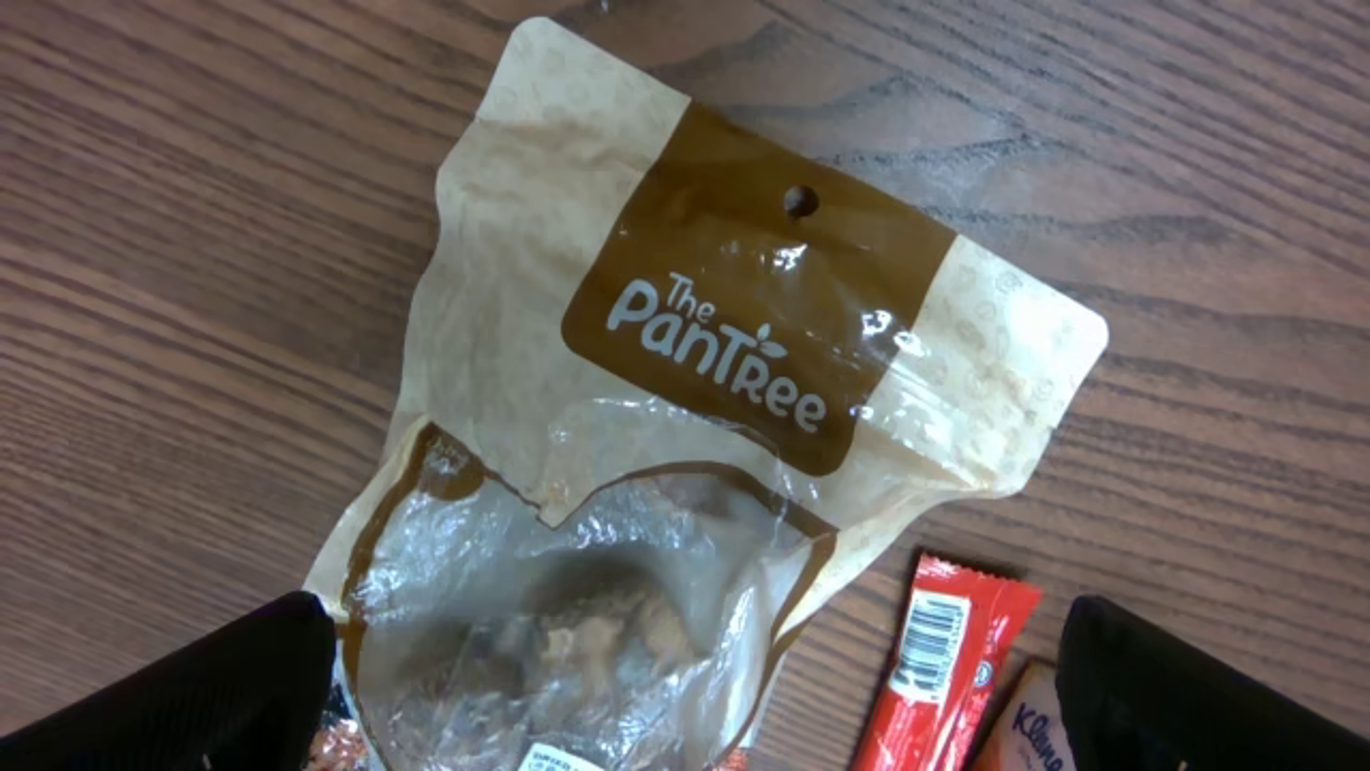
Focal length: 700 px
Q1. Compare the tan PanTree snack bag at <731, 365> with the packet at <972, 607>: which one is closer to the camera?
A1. the tan PanTree snack bag

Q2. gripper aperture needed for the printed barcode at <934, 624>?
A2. 1.5 centimeters

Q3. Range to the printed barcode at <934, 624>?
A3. 18.9 centimeters

